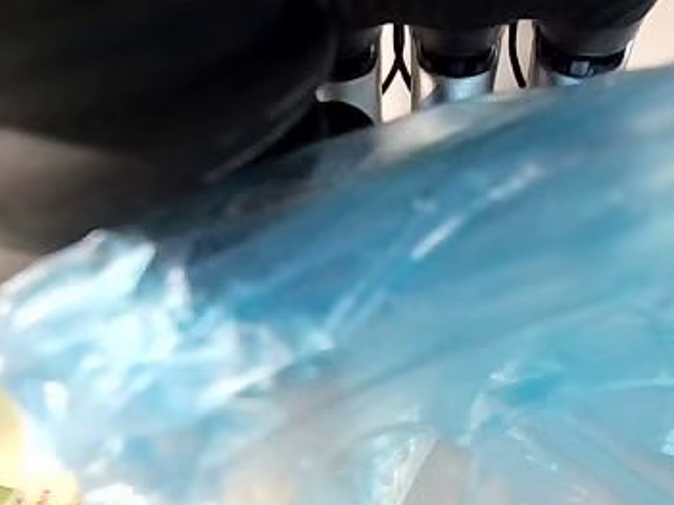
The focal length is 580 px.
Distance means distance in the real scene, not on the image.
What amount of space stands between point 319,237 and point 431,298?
0.02 metres

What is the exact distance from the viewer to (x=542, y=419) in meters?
0.12

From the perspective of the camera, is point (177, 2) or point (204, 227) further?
point (204, 227)

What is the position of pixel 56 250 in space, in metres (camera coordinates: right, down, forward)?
(-0.034, 0.000, 0.076)

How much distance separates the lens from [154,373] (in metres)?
0.09

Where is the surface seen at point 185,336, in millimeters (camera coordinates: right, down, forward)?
(-21, 12, 85)

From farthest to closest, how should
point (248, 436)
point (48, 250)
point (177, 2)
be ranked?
1. point (248, 436)
2. point (48, 250)
3. point (177, 2)

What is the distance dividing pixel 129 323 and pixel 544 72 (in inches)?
2.84

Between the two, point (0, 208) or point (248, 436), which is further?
point (248, 436)

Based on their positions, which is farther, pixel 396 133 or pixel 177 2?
pixel 396 133

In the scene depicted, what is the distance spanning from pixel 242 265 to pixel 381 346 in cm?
2.7

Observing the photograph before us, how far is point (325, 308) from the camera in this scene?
0.285 ft

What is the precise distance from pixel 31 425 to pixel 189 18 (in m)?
0.07

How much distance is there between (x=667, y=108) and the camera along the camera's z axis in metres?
0.12

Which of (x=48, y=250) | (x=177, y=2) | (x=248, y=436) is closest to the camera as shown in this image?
(x=177, y=2)

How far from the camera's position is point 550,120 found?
90mm

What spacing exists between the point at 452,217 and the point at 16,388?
6.7 cm

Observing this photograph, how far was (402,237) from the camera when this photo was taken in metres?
0.09

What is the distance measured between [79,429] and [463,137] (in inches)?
2.83

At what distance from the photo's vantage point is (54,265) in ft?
0.26

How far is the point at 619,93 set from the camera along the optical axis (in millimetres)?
100

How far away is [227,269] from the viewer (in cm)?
8.0

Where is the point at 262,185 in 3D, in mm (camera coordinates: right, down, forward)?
(-10, -9, 79)
